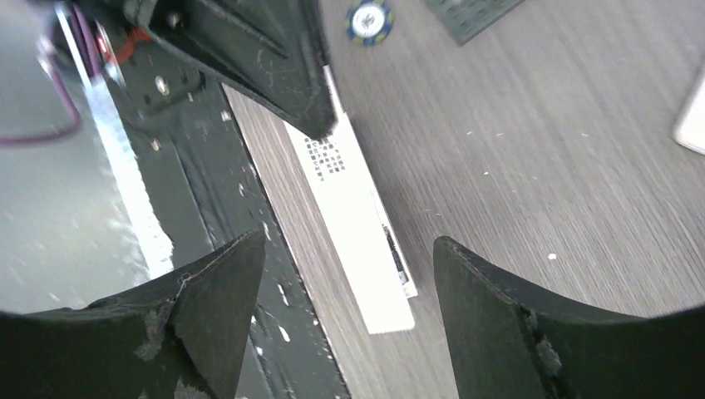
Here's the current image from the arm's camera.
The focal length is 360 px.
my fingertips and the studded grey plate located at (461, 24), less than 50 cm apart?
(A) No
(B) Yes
(B) Yes

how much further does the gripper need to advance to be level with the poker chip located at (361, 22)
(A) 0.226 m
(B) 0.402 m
(A) 0.226 m

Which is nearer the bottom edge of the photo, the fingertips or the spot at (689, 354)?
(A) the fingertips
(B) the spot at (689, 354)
(B) the spot at (689, 354)

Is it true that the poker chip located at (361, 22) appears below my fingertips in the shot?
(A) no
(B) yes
(A) no

